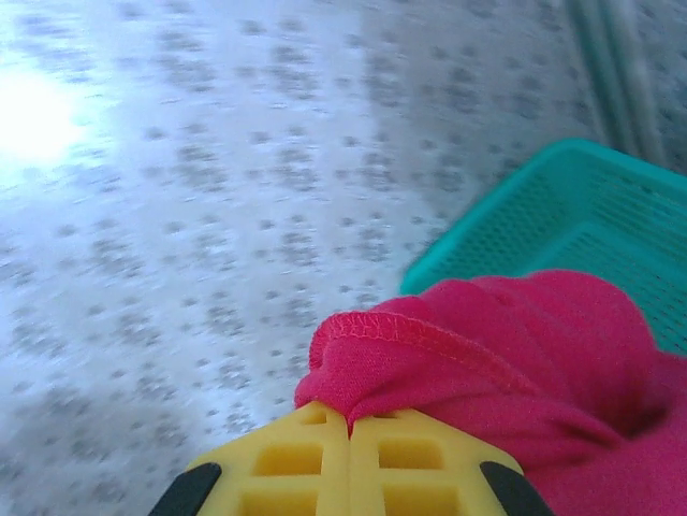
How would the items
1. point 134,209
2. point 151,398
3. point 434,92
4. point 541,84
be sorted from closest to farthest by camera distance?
1. point 134,209
2. point 434,92
3. point 541,84
4. point 151,398

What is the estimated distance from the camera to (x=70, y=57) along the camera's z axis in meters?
0.299

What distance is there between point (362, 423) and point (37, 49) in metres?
0.353

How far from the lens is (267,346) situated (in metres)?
0.499

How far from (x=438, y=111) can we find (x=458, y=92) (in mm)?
27

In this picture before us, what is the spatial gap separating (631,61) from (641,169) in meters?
0.127

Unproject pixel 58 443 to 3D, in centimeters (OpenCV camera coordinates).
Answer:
(-32.3, 20.8, 46.8)

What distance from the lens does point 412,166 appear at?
0.441 meters

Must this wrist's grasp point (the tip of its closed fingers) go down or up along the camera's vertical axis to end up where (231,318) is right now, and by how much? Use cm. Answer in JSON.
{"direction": "down", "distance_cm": 3.1}

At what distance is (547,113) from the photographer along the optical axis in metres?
0.466

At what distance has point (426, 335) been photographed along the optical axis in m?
0.087

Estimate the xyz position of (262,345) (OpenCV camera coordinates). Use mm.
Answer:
(-98, 103, 495)

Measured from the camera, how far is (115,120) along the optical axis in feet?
1.078

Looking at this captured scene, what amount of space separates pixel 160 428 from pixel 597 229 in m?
0.575

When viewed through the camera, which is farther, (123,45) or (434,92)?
(434,92)

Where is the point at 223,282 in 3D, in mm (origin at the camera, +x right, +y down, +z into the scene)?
(-126, 25, 435)

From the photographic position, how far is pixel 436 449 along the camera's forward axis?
70 millimetres

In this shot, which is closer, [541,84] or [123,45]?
[123,45]

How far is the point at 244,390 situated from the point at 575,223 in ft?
1.495

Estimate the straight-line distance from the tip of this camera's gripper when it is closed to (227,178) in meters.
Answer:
0.327

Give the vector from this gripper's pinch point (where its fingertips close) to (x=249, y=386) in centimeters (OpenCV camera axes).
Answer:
(-12.0, 12.4, 42.9)

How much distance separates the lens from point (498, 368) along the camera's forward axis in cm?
9.2

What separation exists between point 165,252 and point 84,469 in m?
0.315

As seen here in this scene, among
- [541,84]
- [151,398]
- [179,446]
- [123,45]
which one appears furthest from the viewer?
[179,446]

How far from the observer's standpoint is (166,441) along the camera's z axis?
52.3 centimetres

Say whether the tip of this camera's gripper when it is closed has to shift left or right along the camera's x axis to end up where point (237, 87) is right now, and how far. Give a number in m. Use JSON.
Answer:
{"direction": "left", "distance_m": 0.090}

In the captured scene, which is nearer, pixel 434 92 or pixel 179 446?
pixel 434 92
